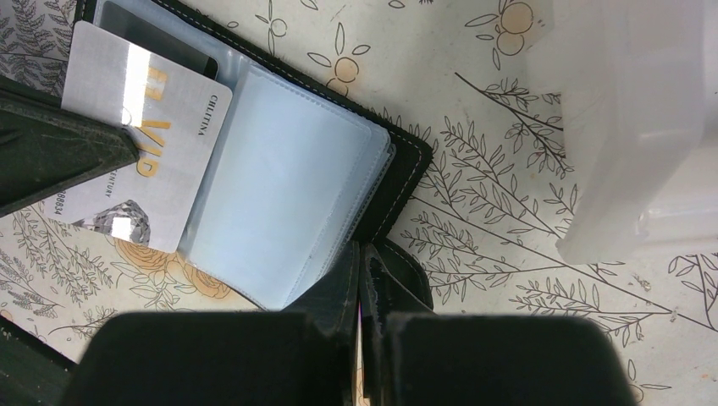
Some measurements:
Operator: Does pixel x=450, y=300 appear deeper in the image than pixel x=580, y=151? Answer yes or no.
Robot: yes
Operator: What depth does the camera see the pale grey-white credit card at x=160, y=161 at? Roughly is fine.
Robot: 15 centimeters
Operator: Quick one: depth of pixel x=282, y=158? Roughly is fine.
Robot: 14 centimeters
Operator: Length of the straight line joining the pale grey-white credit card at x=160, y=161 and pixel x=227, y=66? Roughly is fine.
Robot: 5 centimeters
